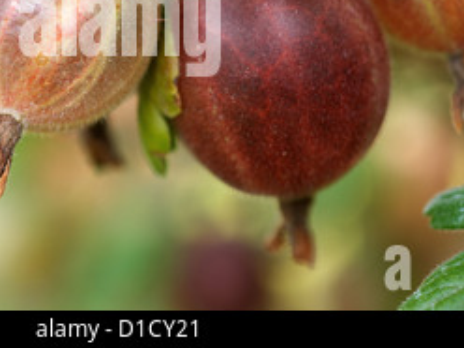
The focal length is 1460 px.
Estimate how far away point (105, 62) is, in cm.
12.9
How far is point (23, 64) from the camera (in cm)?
12.8
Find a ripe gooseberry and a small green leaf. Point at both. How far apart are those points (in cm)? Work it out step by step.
Ripe gooseberry: pixel (283, 83), depth ≈ 13.5 cm
Small green leaf: pixel (159, 103), depth ≈ 14.0 cm
Difference across the image ≈ 1.2 cm
Depth difference = 14.0 - 13.5 = 0.5 cm
Distance = sqrt(difference across the image^2 + depth difference^2) = sqrt(1.2^2 + 0.5^2) = 1.3 cm
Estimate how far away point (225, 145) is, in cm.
13.9
